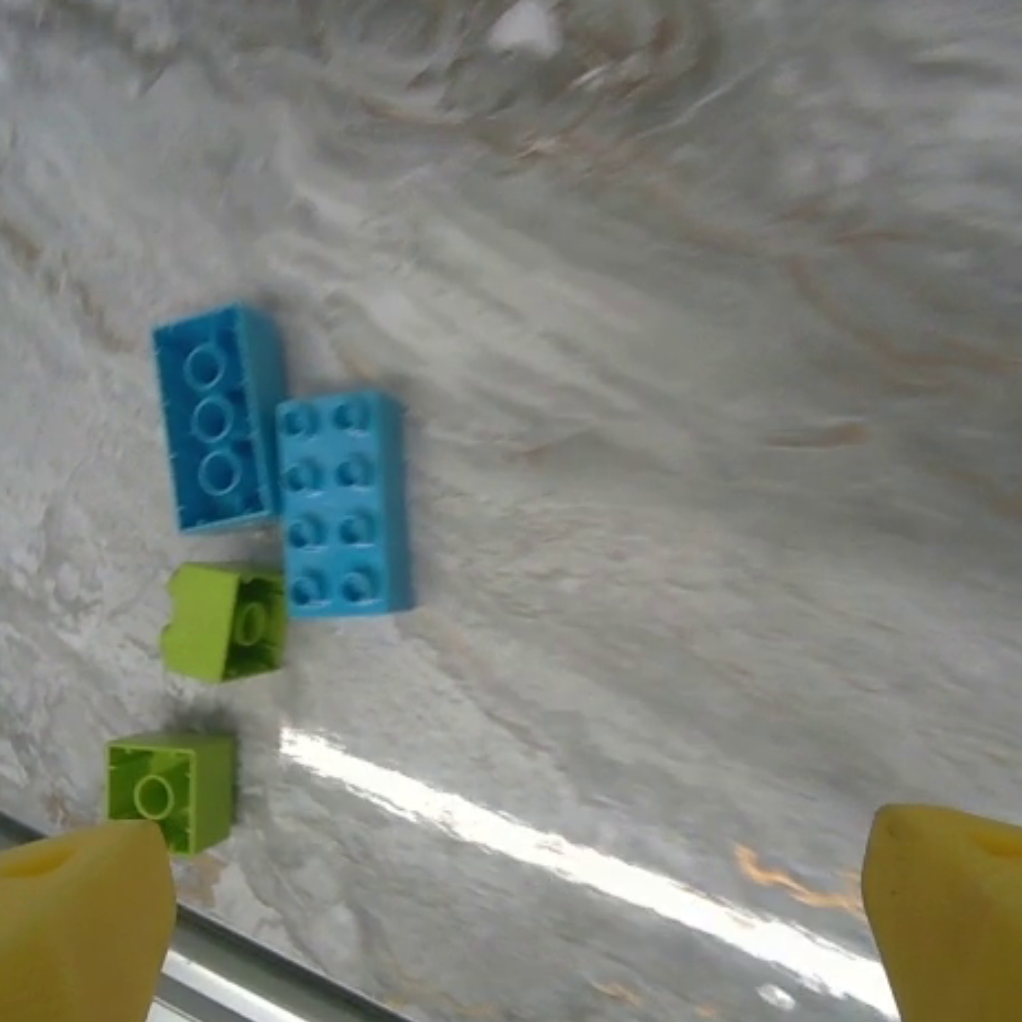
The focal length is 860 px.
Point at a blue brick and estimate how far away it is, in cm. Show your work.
Pixel: (219, 357)
Endpoints: (212, 311), (242, 525)
Span in the image = sqrt((242 - 212)^2 + (525 - 311)^2) = 216 px
True span ≈ 6.5 cm
Depth = focal length * true span / span in the image = 860 * 6.5 / 216 = 25.9 cm
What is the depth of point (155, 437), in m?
0.28
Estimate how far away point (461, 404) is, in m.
0.26
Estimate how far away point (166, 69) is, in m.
0.29
